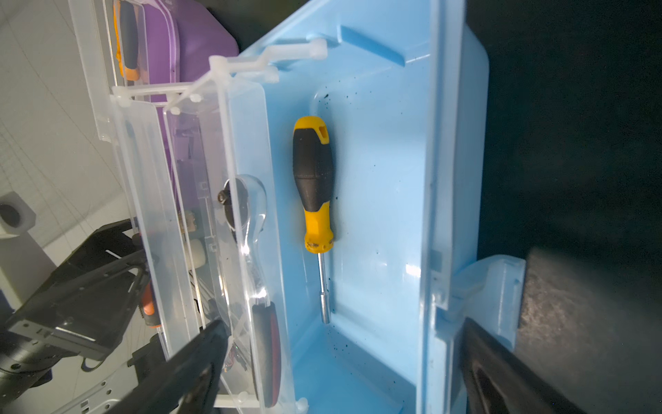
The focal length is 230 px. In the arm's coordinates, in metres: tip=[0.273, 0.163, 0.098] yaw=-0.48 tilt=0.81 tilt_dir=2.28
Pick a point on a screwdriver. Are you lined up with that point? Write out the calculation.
Screwdriver: at (313, 163)
Where the gripper would land if it went straight down: (423, 268)
Error right in the picture ≈ -0.072 m
Error up in the picture ≈ 0.064 m
Picture right, in the arm's axes = (cos(yaw), sin(yaw)) = (cos(-0.48), sin(-0.48)) = (0.887, -0.462)
Picture up, in the arm's axes = (-sin(yaw), cos(yaw)) = (0.462, 0.887)
Move = error right × picture right + error up × picture up = -0.072 × (0.887, -0.462) + 0.064 × (0.462, 0.887) = (-0.034, 0.090) m
New position = tip + move = (0.273, 0.163) + (-0.034, 0.090) = (0.239, 0.253) m
Length of the move = √((-0.034)² + 0.090²) = 0.096 m
Lined up (within 0.02 m)? 0.096 ≥ 0.02, so no
